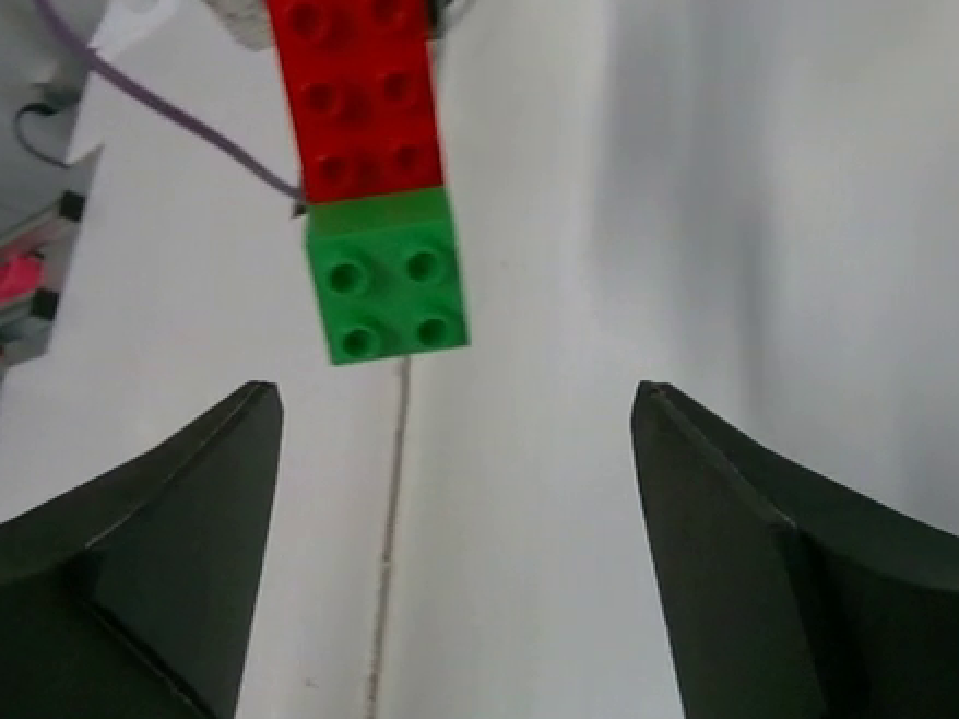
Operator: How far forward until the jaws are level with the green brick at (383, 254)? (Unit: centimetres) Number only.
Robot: 4.1
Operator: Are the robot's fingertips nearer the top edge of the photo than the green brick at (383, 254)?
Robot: no
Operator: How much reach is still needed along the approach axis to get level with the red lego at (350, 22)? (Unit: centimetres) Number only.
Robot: 7.5
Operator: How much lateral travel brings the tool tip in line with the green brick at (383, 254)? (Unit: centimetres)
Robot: left 1.5
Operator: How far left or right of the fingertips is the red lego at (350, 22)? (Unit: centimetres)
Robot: left 2.1
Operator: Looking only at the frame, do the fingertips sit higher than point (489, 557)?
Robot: yes
